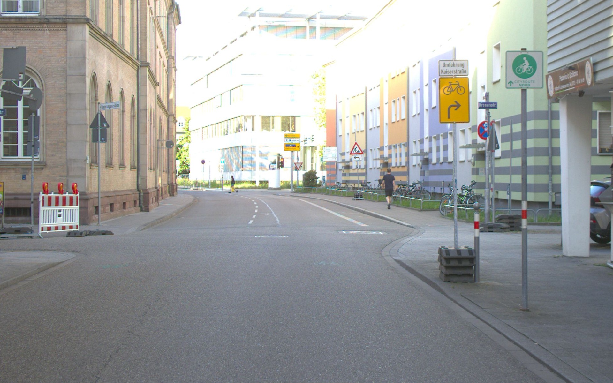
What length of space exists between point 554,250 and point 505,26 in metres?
18.8

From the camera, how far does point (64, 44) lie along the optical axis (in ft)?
104

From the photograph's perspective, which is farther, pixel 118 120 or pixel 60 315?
pixel 118 120

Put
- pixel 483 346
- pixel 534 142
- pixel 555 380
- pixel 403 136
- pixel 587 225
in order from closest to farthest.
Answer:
pixel 555 380 < pixel 483 346 < pixel 587 225 < pixel 534 142 < pixel 403 136

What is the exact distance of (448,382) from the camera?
28.8 feet

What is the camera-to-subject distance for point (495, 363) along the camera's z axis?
31.6ft

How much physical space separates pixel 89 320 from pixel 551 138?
2394 cm

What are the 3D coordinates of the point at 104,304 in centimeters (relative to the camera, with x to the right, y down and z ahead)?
(-255, 148, 1390)

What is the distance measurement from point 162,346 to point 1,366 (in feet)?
5.06

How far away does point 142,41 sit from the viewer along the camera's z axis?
43341mm

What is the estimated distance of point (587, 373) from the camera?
9.06 m

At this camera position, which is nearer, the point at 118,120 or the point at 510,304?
the point at 510,304

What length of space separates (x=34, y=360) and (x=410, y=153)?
57.6m

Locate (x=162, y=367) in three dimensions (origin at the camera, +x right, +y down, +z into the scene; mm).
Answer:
(-1211, 1524, 9330)

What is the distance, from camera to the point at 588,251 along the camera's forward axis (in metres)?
19.7

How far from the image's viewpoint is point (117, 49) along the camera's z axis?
36206mm

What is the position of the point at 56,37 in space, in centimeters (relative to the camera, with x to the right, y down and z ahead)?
(-720, -433, 3173)

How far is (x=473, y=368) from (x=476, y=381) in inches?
23.6

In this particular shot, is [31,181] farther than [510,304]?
Yes

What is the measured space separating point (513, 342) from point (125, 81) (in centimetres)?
2873

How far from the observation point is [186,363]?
31.1 ft

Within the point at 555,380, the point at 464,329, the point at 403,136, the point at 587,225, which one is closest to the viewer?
the point at 555,380

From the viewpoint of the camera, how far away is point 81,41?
3167 centimetres
